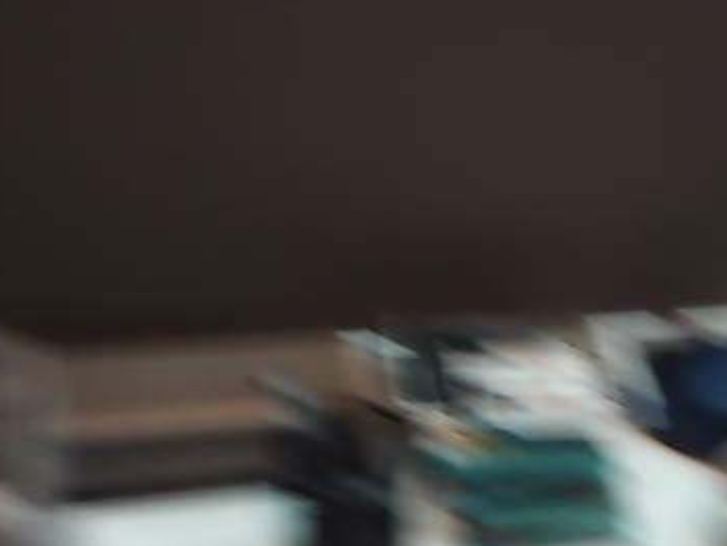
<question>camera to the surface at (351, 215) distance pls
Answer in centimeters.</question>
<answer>71.1cm</answer>
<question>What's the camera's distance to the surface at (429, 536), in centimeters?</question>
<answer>65.2cm</answer>
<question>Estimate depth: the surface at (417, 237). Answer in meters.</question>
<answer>0.734m</answer>
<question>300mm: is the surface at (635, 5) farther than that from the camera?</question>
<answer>yes</answer>
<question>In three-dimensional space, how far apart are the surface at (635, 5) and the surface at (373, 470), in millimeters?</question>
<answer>364mm</answer>
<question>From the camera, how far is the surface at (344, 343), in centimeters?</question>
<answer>73.5cm</answer>
